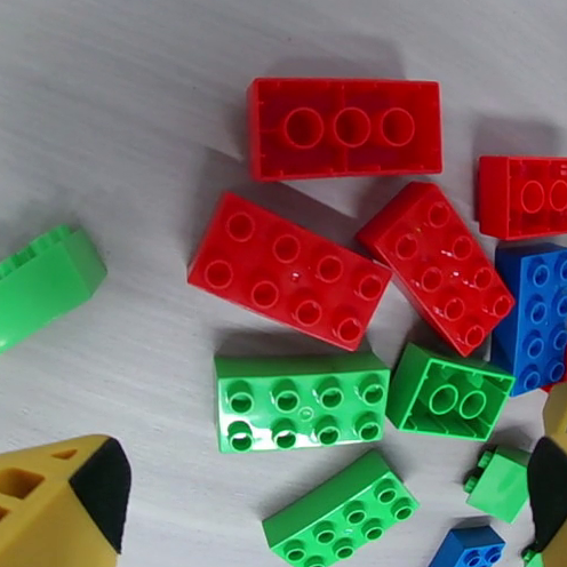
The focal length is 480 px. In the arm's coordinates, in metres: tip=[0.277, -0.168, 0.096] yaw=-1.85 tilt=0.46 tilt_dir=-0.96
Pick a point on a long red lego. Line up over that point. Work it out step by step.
Long red lego: at (312, 128)
Going straight down, the gripper lands at: (247, 343)
Offset right in the picture: about 0.018 m
Offset up in the picture: about 0.077 m
Picture right, in the arm's axes = (cos(yaw), sin(yaw)) = (cos(-1.85), sin(-1.85)) = (-0.276, -0.961)
Picture up, in the arm's axes = (-sin(yaw), cos(yaw)) = (0.961, -0.276)
Move = offset right * picture right + offset up * picture up = 0.018 * (-0.276, -0.961) + 0.077 * (0.961, -0.276) = (0.069, -0.039) m
New position = tip + move = (0.277, -0.168) + (0.069, -0.039) = (0.346, -0.207) m
Length of the move = sqrt(0.069^2 + (-0.039)^2) = 0.079 m
Lined up to begin with (within 0.02 m)? 0.079 >= 0.02, so no
